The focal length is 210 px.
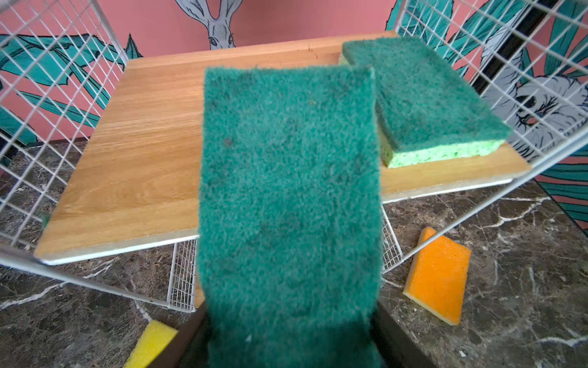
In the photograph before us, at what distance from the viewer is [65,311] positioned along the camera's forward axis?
0.308m

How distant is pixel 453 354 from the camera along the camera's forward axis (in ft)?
0.925

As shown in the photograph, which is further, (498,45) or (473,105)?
(498,45)

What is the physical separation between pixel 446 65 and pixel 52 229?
0.273 m

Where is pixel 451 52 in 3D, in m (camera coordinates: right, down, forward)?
(0.403, -0.288, 0.508)

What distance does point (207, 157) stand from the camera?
0.223 feet

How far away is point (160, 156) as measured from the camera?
14.0 cm

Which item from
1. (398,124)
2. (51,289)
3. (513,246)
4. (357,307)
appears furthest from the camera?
(513,246)

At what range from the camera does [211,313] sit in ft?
0.208

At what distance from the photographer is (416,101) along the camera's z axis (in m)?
0.134

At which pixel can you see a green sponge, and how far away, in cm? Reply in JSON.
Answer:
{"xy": [289, 178], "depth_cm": 6.7}

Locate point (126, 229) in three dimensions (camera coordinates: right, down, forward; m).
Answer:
(-0.088, 0.026, 0.113)

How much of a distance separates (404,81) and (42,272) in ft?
0.813

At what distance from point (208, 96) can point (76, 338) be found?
1.390 ft

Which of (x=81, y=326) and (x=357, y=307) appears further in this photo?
(x=81, y=326)

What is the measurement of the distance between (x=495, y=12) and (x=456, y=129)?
1.926 feet

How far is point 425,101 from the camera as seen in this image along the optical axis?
0.133 m

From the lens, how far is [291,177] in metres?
0.067
